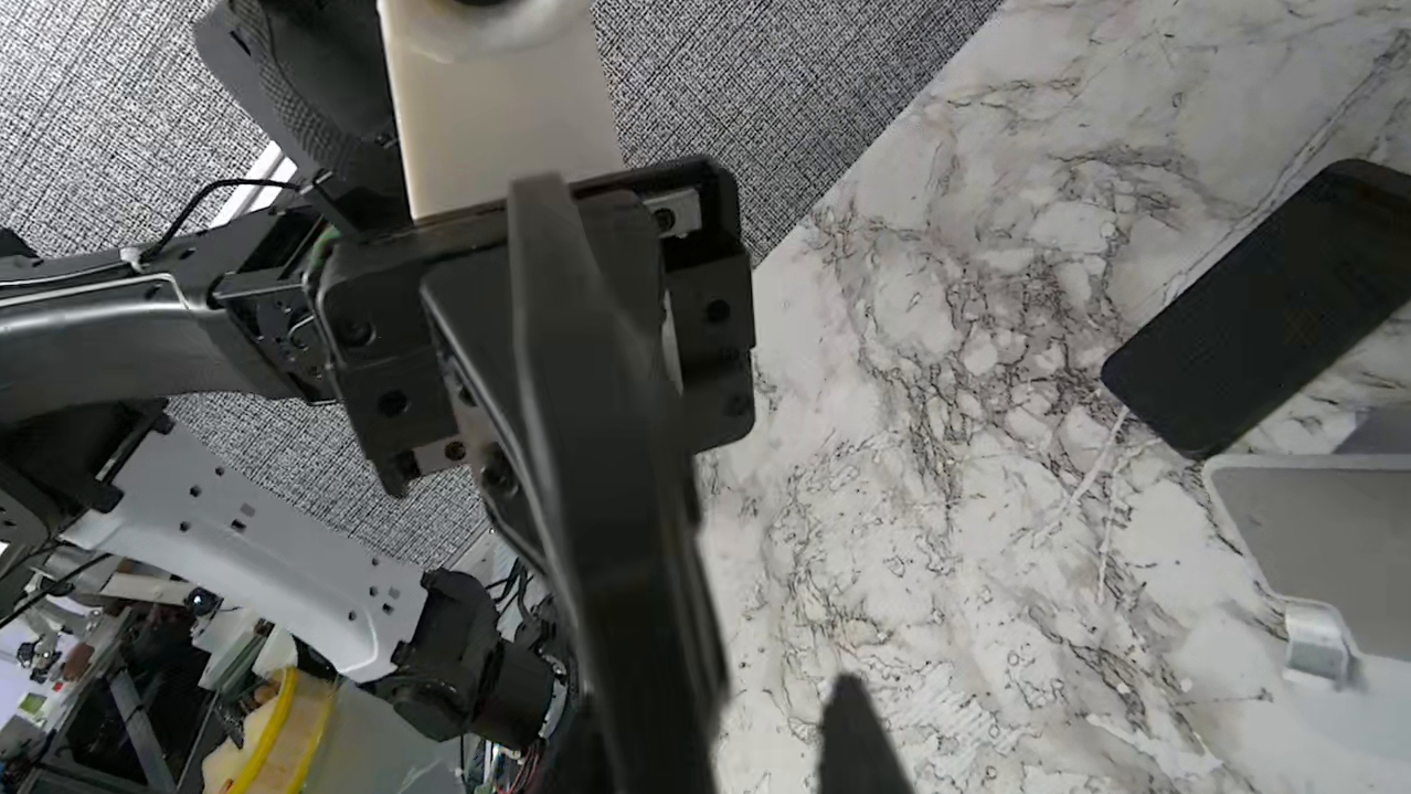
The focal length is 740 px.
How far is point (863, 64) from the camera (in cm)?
74.7
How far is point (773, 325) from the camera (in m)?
0.652
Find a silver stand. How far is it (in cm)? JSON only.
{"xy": [1380, 581], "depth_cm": 22.3}
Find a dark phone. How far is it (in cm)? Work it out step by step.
Location: (1300, 304)
Edge pixels: (1247, 235), (1343, 354)
Size in pixels = √((1343 - 1247)² + (354 - 235)²) = 153 px
True size ≈ 7.1 cm
Distance = focal length · true size / size in pixels = 740 · 7.1 / 153 = 34.3 cm
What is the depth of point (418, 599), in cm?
50.4
